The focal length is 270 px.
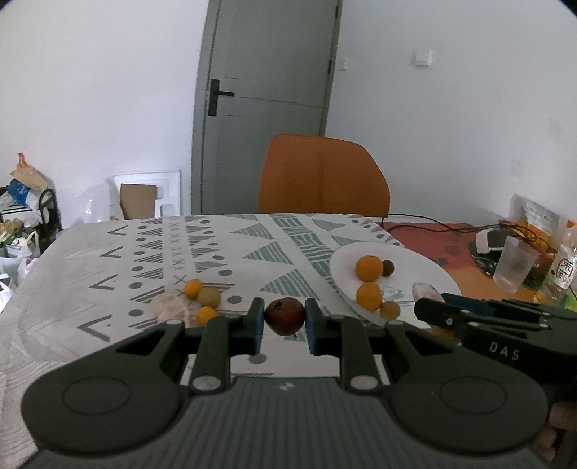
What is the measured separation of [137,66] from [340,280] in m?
1.663

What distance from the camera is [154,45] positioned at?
3.724 feet

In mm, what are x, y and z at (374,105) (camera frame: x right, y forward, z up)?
(471, 1250, 721)

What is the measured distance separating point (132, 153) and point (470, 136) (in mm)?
1760

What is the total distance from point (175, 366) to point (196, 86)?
1.673m

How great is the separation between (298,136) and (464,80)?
70.2cm

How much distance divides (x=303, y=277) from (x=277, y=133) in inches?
58.60

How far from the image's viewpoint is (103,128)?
1256 millimetres

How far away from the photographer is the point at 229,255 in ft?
1.345

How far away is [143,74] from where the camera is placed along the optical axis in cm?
120.3

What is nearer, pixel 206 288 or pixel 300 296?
pixel 206 288

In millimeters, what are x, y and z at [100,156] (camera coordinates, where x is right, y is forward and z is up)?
(-1169, 1327, 529)

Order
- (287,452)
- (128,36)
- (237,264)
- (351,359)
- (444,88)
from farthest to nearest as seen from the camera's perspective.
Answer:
(128,36) → (444,88) → (237,264) → (351,359) → (287,452)

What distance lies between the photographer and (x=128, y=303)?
28.3 cm

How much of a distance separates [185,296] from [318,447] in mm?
311

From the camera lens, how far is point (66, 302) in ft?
0.833

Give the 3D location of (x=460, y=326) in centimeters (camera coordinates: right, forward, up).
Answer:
(11.3, 14.2, -5.6)

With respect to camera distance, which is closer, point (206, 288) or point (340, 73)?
point (206, 288)

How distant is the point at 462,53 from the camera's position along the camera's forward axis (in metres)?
0.677

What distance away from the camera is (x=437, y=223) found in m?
0.713

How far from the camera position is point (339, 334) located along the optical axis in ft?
0.325

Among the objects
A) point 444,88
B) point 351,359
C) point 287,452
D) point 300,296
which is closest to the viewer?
point 287,452
